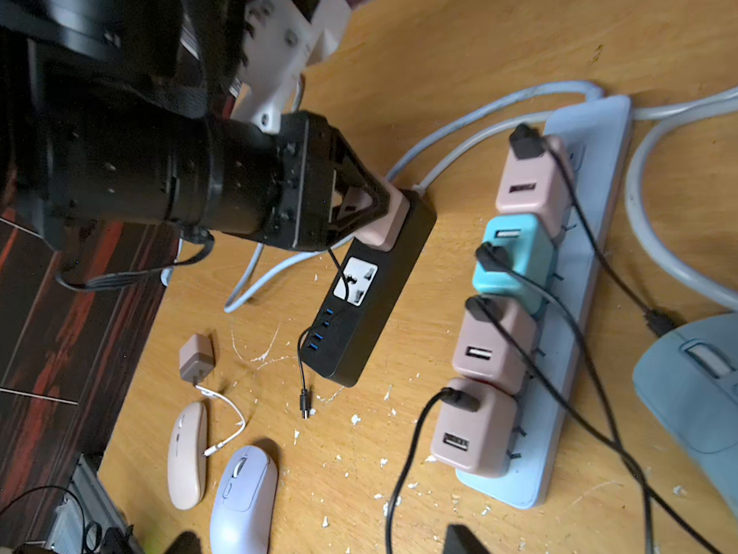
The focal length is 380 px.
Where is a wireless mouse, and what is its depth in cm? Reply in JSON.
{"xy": [247, 486], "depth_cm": 33.8}
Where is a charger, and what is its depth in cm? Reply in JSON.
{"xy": [471, 441], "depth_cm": 18.0}
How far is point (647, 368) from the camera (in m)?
0.187
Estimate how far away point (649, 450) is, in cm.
19.2
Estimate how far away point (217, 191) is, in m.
0.190
